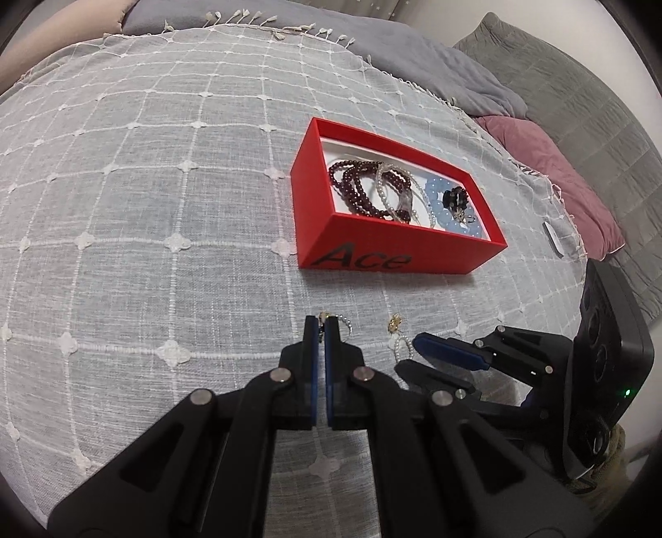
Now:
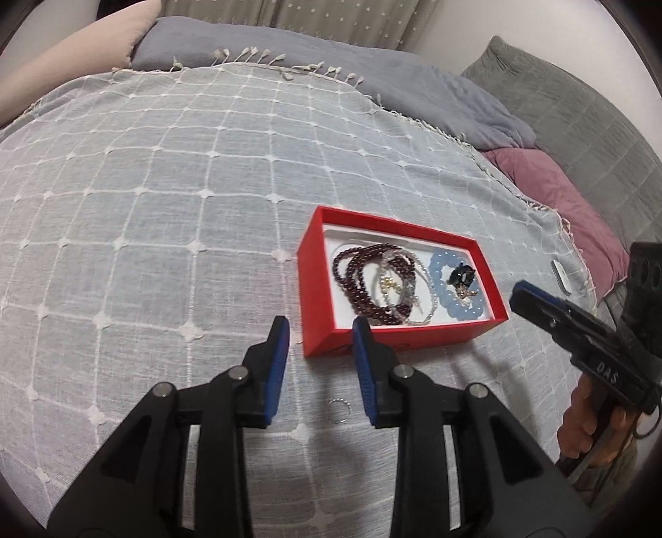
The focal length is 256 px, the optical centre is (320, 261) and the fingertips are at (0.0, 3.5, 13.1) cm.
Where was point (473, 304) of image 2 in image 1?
[470, 229]
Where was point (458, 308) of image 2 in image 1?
[457, 228]
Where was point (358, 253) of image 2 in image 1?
[353, 166]
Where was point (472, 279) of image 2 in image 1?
[468, 204]
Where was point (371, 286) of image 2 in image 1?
[369, 194]
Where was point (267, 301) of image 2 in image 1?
[259, 212]
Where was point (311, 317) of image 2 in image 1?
[306, 220]
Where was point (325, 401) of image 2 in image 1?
[323, 317]
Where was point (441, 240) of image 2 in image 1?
[435, 168]
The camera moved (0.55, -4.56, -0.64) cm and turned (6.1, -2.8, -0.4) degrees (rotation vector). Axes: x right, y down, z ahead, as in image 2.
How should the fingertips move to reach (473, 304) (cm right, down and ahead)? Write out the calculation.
In image 1: (470, 229)
Lens distortion: too large to triangulate
Depth by eye ~ 19.8 cm
Right of the camera ~ 13.8 cm
Down from the camera ~ 3.9 cm
From the fingertips = (right, down, depth) - fingertips = (13.8, 3.9, 19.8) - (0.0, 3.5, 13.1) = (13.8, 0.4, 6.7) cm
Between the fingers? no
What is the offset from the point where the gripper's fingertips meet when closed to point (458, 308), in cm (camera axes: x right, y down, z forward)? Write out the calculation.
In image 1: (457, 228)
Lens distortion: too large to triangulate
Depth by eye ~ 18.9 cm
Right of the camera ~ 11.6 cm
Down from the camera ~ 3.9 cm
From the fingertips = (right, down, depth) - fingertips = (11.6, 3.9, 18.9) - (0.0, 3.5, 13.1) = (11.6, 0.4, 5.8) cm
Between the fingers? no
